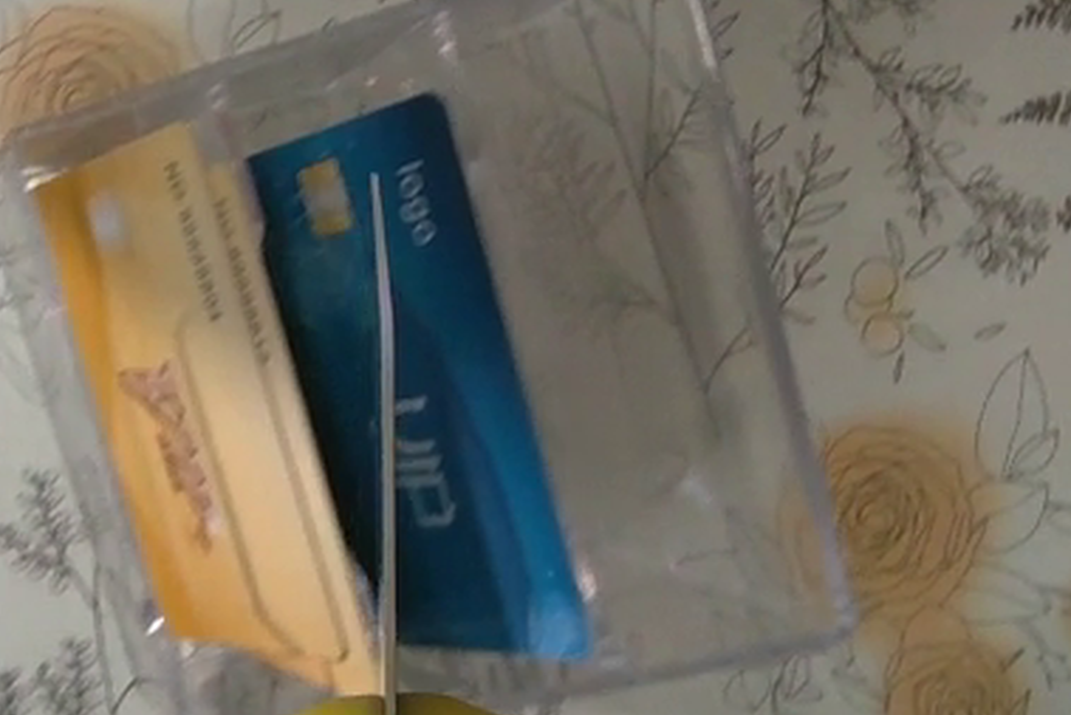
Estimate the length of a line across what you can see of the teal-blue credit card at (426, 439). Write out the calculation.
Real span ≈ 8.4 cm
Endpoints: (338, 125), (485, 650)
Apparent span = √((485 - 338)² + (650 - 125)²) = 545 px
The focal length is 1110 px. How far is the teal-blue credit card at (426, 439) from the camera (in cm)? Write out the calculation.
Depth = focal length · real span / apparent span = 1110 · 8.4 / 545 = 17.1 cm
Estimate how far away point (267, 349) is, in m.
0.161
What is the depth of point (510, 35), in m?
0.198
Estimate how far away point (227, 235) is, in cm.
16.0
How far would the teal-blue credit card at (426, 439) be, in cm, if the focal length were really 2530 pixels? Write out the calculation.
Depth = focal length · real span / apparent span = 2530 · 8.4 / 545 = 39.0 cm
